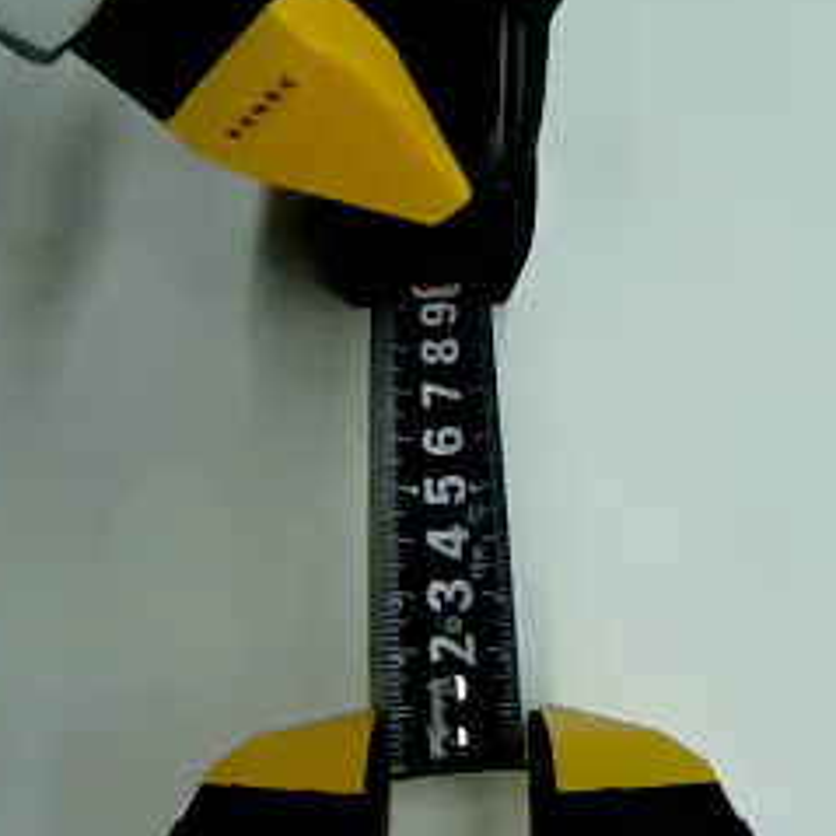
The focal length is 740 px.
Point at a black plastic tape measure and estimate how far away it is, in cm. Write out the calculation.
Location: (442, 599)
Edges: (374, 534), (506, 524)
Apparent size = sqrt((506 - 374)^2 + (534 - 524)^2) = 132 px
True size: about 2.3 cm
Distance = focal length * true size / apparent size = 740 * 2.3 / 132 = 12.9 cm
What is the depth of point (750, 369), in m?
0.165
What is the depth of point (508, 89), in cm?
12.4
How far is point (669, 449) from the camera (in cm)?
15.4
